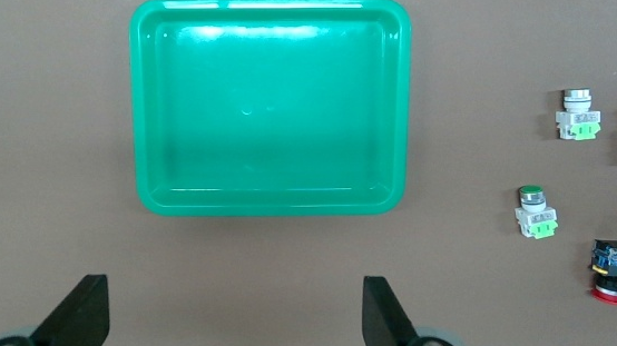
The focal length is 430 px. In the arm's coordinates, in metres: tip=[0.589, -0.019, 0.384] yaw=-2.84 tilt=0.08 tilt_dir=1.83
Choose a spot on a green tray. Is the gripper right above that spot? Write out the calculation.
Green tray: at (272, 101)
Going straight down, the gripper lands at: (257, 121)
Gap right in the picture ≈ 0.020 m
Gap up in the picture ≈ 0.025 m
Picture right, in the arm's axes = (cos(yaw), sin(yaw)) = (cos(-2.84), sin(-2.84)) = (-0.955, -0.297)
Picture up, in the arm's axes = (-sin(yaw), cos(yaw)) = (0.297, -0.955)
Move = gap right × picture right + gap up × picture up = 0.020 × (-0.955, -0.297) + 0.025 × (0.297, -0.955) = (-0.012, -0.030) m
New position = tip + move = (0.589, -0.019) + (-0.012, -0.030) = (0.577, -0.049) m
Length of the move = √((-0.012)² + (-0.030)²) = 0.032 m
Lined up (within 0.02 m)? 0.032 ≥ 0.02, so no
